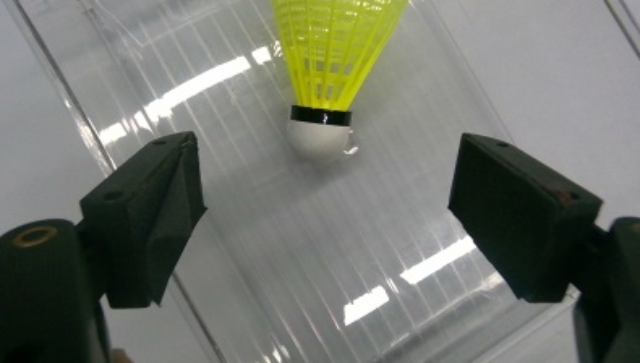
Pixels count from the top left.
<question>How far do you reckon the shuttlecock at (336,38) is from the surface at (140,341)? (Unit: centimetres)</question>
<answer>Roughly 15.6 centimetres in a straight line.</answer>
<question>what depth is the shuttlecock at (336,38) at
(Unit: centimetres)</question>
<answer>It's roughly 13.5 centimetres from the lens.</answer>
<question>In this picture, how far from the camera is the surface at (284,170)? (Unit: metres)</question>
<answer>Estimated at 0.169 metres.</answer>
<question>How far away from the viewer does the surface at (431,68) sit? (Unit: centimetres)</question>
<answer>Approximately 18.1 centimetres.</answer>
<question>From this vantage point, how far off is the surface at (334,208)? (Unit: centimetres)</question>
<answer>I'd estimate 17.1 centimetres.</answer>
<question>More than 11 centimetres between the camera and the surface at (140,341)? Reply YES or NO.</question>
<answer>YES</answer>
